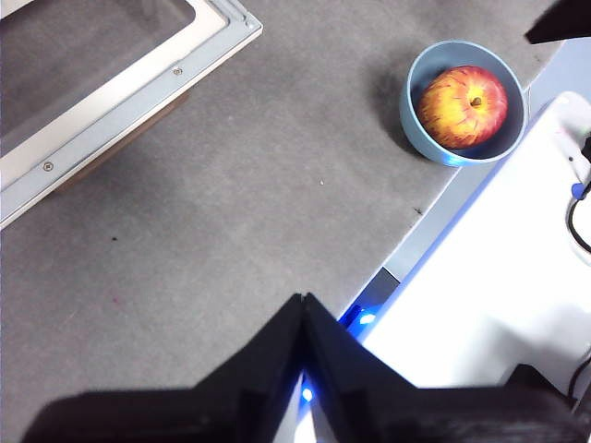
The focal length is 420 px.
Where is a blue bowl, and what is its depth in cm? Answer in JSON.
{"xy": [446, 54], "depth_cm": 39.8}
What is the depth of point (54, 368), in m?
0.312
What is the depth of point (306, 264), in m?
0.370
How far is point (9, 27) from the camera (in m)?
0.357
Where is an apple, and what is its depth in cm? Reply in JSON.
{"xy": [463, 105], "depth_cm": 37.6}
